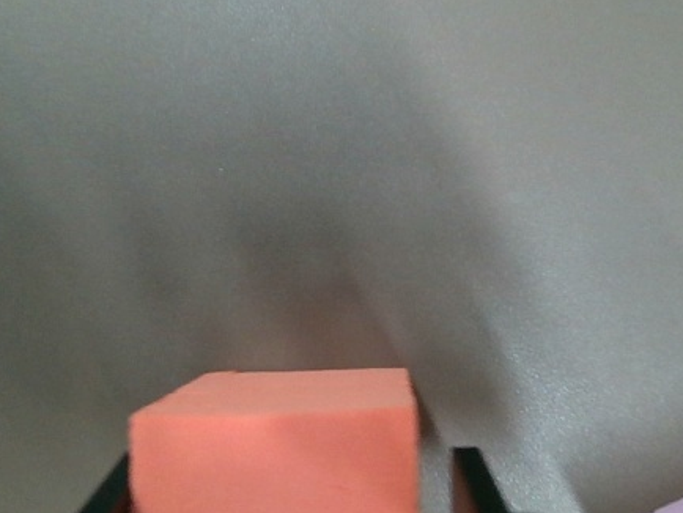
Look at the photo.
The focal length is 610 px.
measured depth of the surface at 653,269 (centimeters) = 17.7
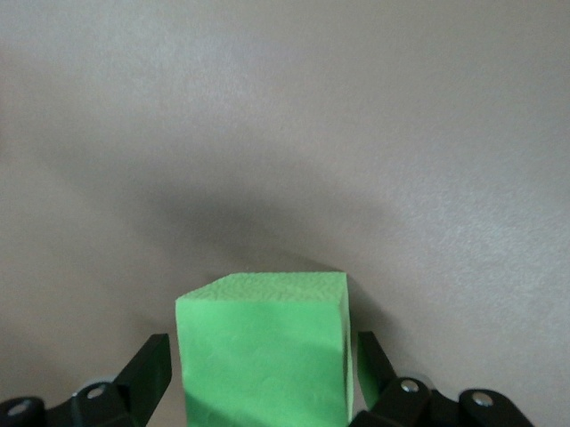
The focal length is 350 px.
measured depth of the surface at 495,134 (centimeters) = 15.8
